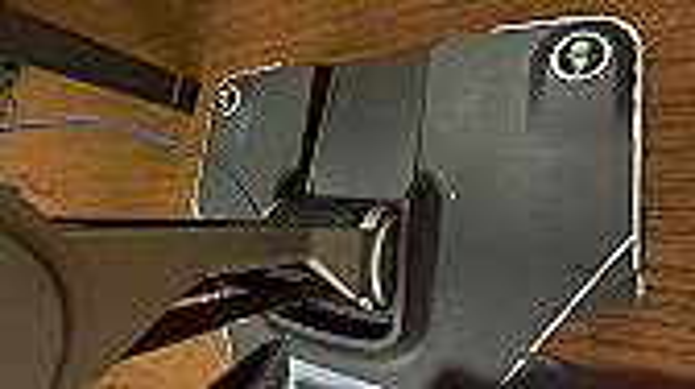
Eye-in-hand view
Determine whether the spot at x=589, y=291 is positioned at a distance of less than 31 in from the camera. Answer in JSON.
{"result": true}
Is the spot at x=283, y=287 located more distant from the camera compared to the spot at x=477, y=275? Answer in JSON.
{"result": false}
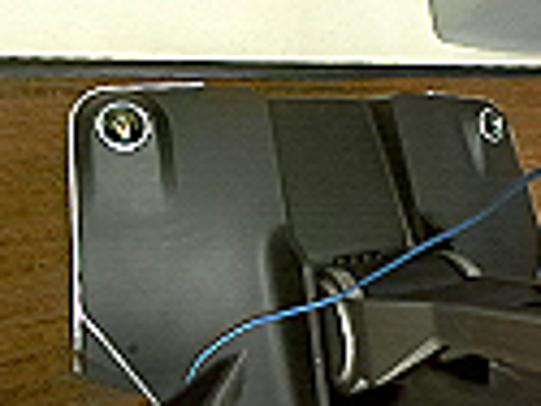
Determine whether the spot at x=248, y=144 is positioned at a distance of less than 10 in from the camera. Answer in JSON.
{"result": false}
Is the spot at x=439, y=282 located more distant from the camera compared to the spot at x=283, y=123? Answer in JSON.
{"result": false}
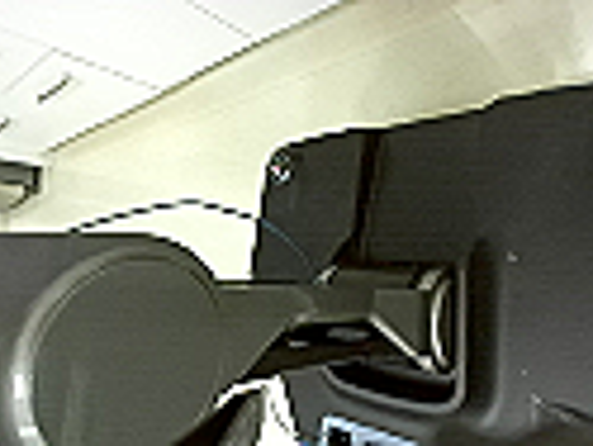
Determine whether the spot at x=491, y=367 is positioned at a distance of less than 10 in from the camera. Answer in JSON.
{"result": false}
Is the spot at x=54, y=296 located more distant from the camera compared to the spot at x=92, y=35? Answer in JSON.
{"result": false}
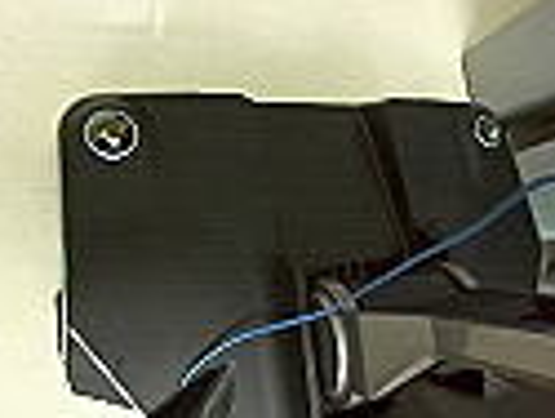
Determine whether the spot at x=51, y=206 is positioned at a distance of less than 10 in from the camera. Answer in JSON.
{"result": false}
Is the spot at x=406, y=380 located more distant from the camera compared to the spot at x=277, y=371? Answer in JSON.
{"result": false}
